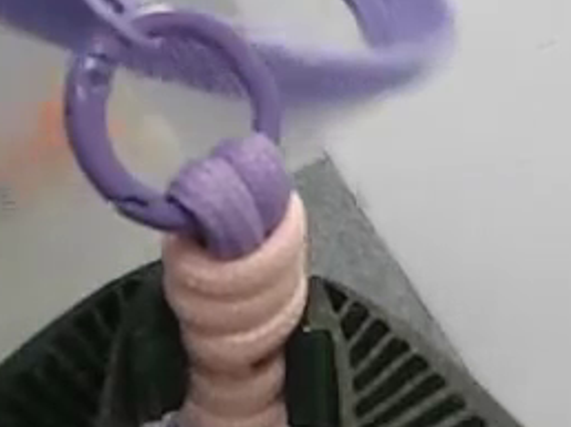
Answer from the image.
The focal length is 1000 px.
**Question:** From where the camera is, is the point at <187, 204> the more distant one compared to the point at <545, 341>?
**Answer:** No.

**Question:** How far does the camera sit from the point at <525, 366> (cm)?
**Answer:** 51.3

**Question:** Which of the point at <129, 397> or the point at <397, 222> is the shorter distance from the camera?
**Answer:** point at <129, 397>

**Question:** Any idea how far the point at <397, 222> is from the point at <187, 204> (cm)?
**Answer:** 42.9

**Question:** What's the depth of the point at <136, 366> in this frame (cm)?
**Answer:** 11.5

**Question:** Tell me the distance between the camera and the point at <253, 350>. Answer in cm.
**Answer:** 11.7

